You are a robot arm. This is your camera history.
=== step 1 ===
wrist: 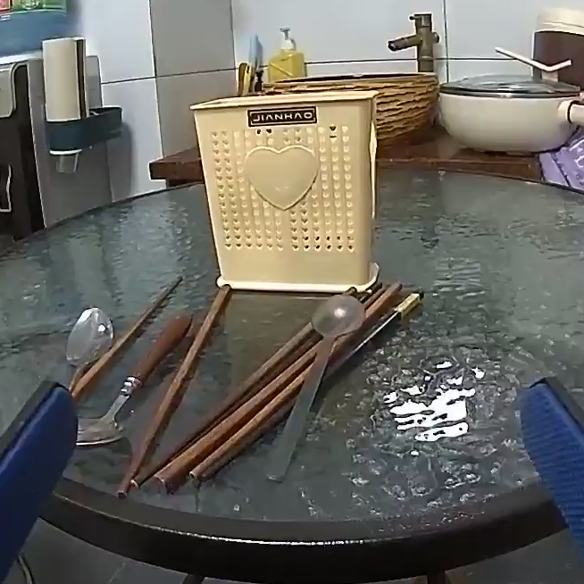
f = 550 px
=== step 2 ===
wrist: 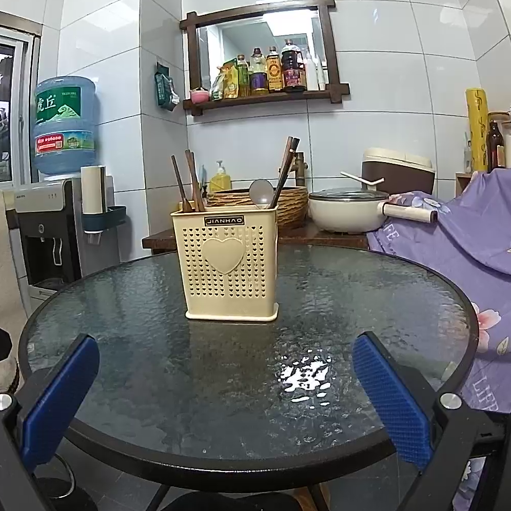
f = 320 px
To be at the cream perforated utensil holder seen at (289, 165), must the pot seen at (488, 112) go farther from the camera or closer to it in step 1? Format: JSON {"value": "closer"}
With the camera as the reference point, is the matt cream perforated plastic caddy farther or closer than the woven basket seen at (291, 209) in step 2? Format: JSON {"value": "closer"}
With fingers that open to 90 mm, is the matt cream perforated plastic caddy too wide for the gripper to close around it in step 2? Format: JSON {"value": true}
